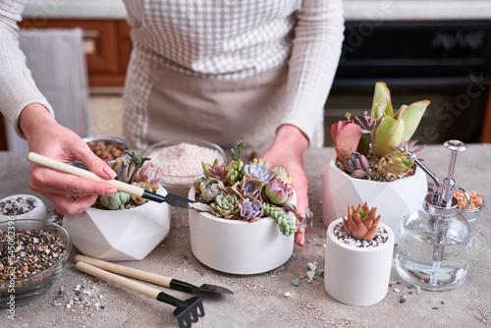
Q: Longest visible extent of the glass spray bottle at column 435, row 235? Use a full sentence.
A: At its longest, the glass spray bottle at column 435, row 235 measures roughly 17.1 centimetres.
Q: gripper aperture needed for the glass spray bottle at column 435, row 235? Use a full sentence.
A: The glass spray bottle at column 435, row 235 is approximately 7.9 centimetres in width.
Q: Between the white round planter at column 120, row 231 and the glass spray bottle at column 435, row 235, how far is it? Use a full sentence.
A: As the crow flies, the glass spray bottle at column 435, row 235 to the white round planter at column 120, row 231 is 36.7 centimetres.
